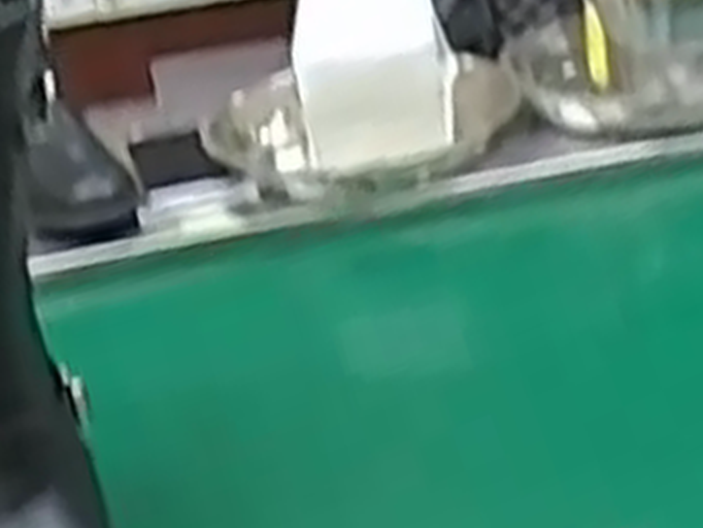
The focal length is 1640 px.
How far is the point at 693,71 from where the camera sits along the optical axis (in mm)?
1296

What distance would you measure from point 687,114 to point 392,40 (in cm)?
23.8

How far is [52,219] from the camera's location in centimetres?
122.6

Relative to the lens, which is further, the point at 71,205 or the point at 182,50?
the point at 182,50

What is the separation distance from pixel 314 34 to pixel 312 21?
10 mm

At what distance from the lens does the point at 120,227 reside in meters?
1.245

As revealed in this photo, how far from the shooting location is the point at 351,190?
1216 mm

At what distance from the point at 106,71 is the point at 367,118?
168.7 centimetres

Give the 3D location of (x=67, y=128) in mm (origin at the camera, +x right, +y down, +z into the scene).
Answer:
(-220, -104, 1267)

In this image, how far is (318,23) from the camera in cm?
124.5

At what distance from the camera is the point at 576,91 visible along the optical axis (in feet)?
4.224

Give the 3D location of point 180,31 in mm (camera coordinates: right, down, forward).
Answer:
(-302, -409, 2885)

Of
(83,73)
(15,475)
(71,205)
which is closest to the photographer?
(15,475)

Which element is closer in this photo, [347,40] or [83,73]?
[347,40]

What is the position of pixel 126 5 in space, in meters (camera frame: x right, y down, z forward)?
(-0.356, -0.411, 2.597)

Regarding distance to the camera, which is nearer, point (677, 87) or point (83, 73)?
point (677, 87)

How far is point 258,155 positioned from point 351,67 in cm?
11.3

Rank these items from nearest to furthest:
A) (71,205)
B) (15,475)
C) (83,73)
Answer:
1. (15,475)
2. (71,205)
3. (83,73)

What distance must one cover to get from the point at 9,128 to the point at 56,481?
18.2 centimetres

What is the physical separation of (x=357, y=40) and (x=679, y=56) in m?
0.260

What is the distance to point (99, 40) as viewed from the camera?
9.441ft

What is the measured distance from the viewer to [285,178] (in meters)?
1.243

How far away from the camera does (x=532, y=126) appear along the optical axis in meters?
1.345
